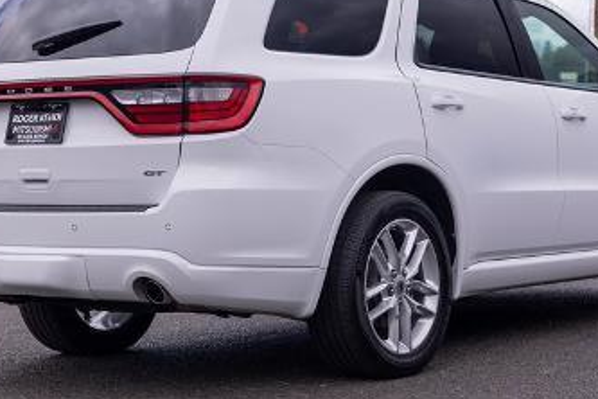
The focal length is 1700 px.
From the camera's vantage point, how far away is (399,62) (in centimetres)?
735

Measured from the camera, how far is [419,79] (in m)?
7.39

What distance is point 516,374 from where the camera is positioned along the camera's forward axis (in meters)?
7.29

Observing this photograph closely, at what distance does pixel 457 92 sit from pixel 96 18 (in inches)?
66.4

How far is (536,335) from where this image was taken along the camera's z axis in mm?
8598

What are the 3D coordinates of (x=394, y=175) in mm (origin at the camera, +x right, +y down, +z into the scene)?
(410, -104, 7311)

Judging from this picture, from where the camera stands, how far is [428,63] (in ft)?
24.8

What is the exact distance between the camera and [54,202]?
6.81 metres

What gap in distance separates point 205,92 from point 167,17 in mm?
425

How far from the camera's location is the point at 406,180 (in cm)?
741

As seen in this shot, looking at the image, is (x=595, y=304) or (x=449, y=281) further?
(x=595, y=304)

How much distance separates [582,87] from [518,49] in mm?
595

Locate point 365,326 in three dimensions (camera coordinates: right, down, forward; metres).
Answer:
(0.27, 0.52, 6.96)

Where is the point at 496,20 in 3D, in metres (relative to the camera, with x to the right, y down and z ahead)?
(0.96, -0.87, 8.21)

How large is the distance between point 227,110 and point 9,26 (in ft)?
4.30

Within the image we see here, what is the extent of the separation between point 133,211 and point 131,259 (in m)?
0.20

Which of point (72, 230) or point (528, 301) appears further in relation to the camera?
point (528, 301)

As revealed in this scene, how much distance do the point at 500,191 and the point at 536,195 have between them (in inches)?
13.2

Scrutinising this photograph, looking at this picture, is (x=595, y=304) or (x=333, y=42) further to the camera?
(x=595, y=304)

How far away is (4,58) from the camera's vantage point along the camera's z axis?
23.6ft

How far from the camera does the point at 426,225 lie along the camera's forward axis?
7301 millimetres
